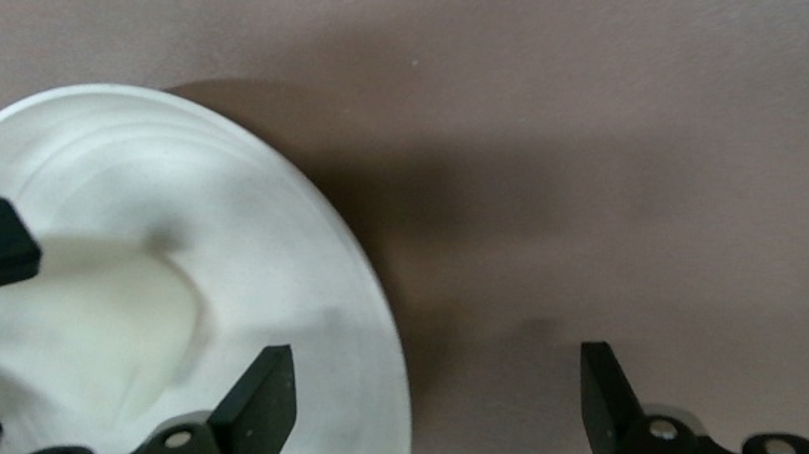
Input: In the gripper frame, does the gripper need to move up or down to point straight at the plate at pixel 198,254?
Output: The gripper should go up.
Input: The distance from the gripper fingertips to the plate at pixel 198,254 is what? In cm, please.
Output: Something like 9.2 centimetres.
